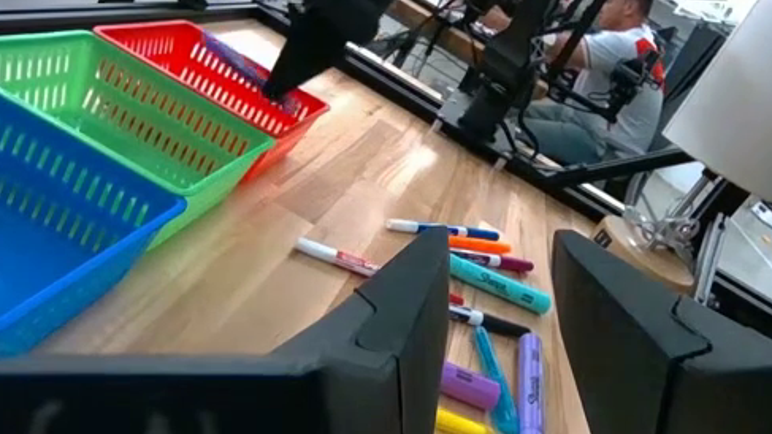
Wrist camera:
(1) Laying a cloth over one half of the frame, right or left, which half leaves the part of the green basket at (130,111) uncovered?
Solution: right
(2) Should a rope on the green basket at (130,111) be pulled rightwards to centre it in the frame?
Solution: yes
